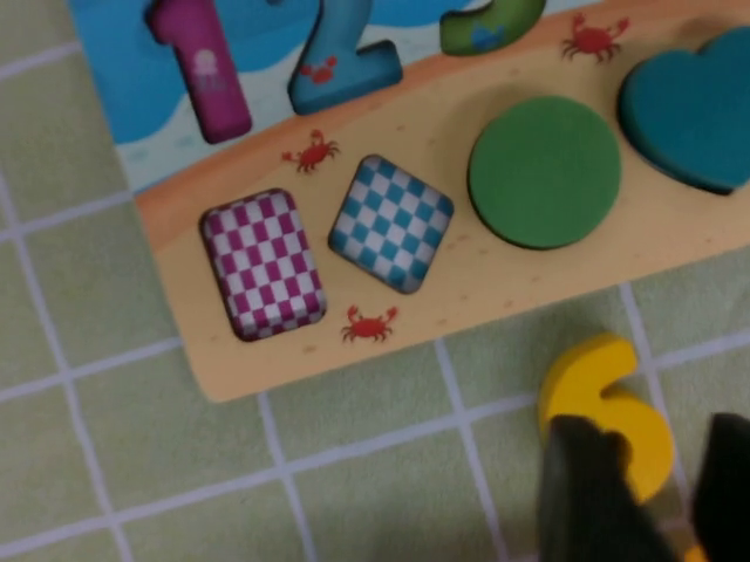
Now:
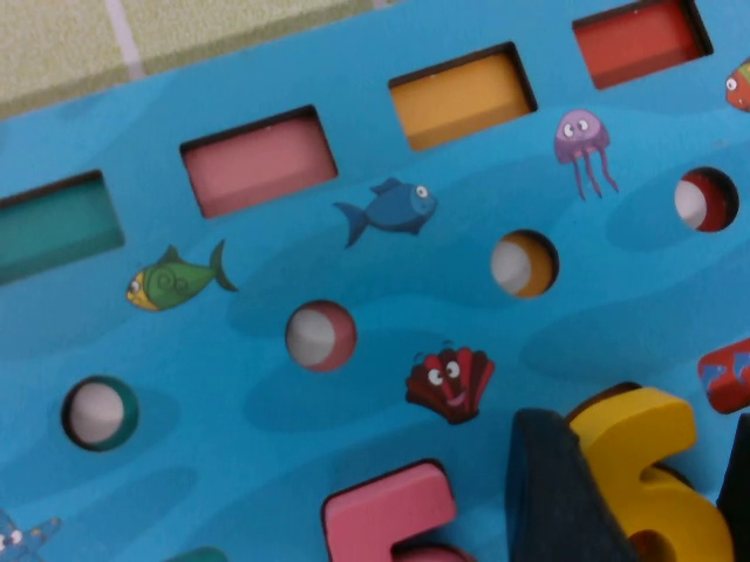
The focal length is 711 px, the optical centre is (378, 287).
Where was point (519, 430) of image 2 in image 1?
on the gripper
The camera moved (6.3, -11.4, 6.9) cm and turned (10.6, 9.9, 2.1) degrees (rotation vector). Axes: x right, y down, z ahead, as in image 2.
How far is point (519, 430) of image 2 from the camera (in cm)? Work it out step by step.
In image 1: it moves with the camera, so can't triangulate
Depth by eye ≈ 10.9 cm
